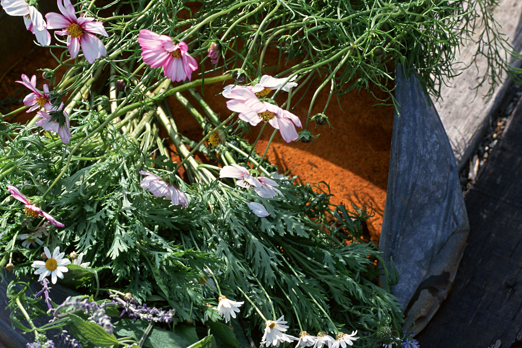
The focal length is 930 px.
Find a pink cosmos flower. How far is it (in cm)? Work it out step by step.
Pixel: (261, 111)
Edge pixels: (222, 92), (297, 131)
Size in the image = √((297 - 222)² + (131 - 92)²) = 85 px
True size ≈ 6.7 cm
Distance from the camera = focal length · true size / size in the image = 930 · 6.7 / 85 = 73.3 cm
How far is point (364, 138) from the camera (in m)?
1.034
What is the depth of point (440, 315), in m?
0.966
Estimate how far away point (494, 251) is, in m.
1.001
